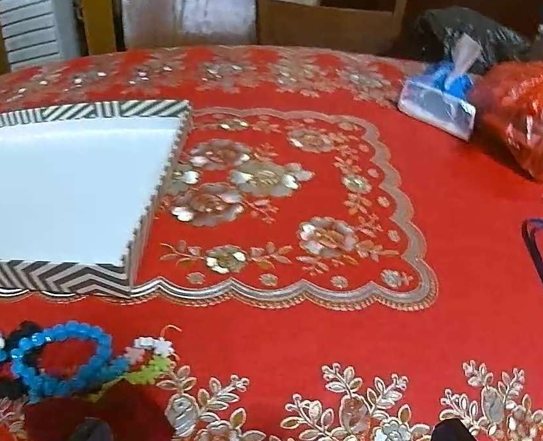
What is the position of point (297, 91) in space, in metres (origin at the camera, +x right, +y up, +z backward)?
(0.035, 0.176, -0.522)

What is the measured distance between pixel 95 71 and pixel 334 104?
1.220ft

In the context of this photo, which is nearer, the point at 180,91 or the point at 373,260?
the point at 373,260

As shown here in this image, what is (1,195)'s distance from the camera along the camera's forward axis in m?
0.337

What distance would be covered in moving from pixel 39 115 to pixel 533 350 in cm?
54.2

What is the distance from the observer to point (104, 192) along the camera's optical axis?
339mm

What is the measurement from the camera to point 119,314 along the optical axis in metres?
0.253

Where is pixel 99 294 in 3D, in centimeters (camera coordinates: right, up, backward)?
(-12.0, -4.7, -25.8)

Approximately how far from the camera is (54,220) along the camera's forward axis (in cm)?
31.1

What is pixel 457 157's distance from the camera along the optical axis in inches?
17.50

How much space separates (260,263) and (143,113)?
22.5 centimetres

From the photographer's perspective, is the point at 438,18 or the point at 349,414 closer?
the point at 349,414

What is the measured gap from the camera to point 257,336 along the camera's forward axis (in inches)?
9.80

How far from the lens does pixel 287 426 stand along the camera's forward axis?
20.6 centimetres

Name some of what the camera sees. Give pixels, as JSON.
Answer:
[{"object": "blue bead bracelet", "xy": [61, 361]}]

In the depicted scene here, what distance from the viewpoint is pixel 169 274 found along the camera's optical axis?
0.921 ft

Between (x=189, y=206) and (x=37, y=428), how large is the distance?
211 mm

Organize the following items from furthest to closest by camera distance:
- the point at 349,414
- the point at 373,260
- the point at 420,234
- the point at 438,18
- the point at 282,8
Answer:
the point at 282,8
the point at 438,18
the point at 420,234
the point at 373,260
the point at 349,414
